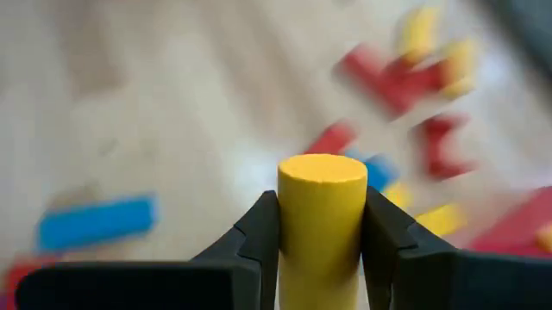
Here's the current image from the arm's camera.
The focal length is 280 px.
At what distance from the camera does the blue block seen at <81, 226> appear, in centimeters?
20.2cm

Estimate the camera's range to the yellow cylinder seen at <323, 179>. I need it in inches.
3.2in

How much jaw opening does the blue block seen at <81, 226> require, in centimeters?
2.9cm

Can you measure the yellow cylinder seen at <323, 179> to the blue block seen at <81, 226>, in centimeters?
20.4cm

